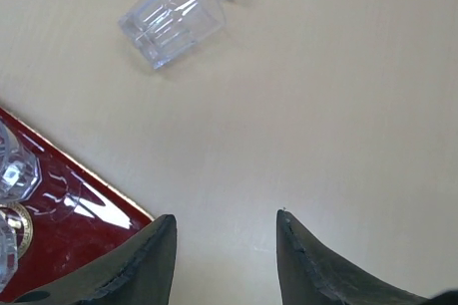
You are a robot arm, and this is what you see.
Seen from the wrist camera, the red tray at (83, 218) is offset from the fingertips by 11.7 cm to the left.
